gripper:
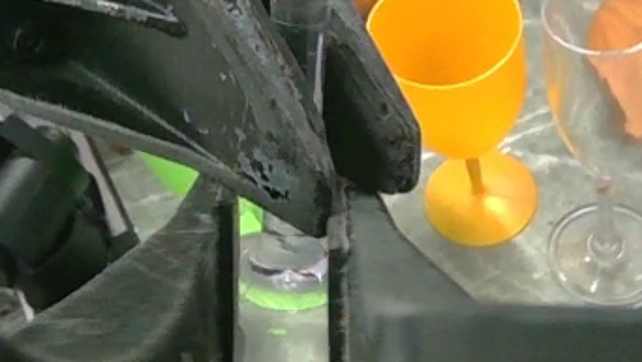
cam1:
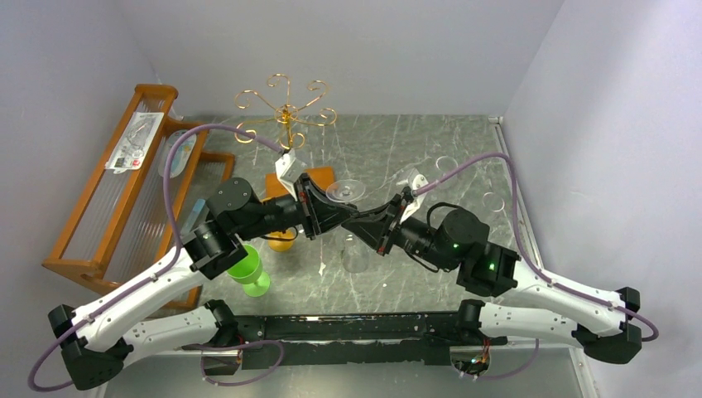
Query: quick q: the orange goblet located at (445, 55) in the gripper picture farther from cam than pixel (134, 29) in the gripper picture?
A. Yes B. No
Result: A
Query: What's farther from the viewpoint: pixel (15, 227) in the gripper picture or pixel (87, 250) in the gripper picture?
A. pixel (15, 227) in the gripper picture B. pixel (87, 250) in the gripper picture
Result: B
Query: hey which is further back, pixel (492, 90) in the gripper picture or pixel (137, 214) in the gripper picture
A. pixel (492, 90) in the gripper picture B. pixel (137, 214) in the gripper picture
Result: B
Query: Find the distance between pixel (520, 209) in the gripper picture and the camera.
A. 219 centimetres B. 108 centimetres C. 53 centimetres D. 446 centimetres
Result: C
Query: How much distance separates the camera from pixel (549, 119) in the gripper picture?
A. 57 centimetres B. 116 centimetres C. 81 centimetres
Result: A
